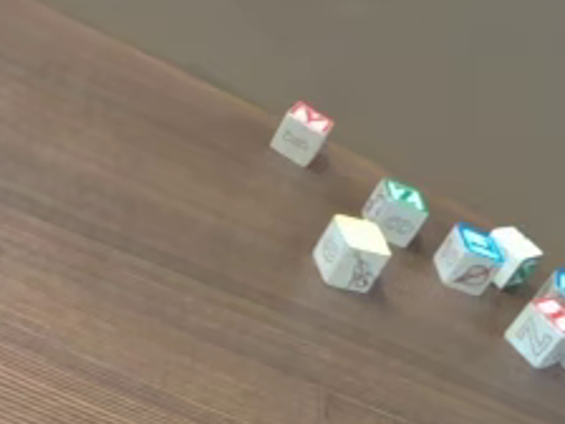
Is the animal cube at (351, 248) slimmer than 9 cm?
Yes.
The animal cube at (351, 248) is the target. Which way does the airplane cube at (470, 258) have to move in the image to reach it, right or left?
Left.
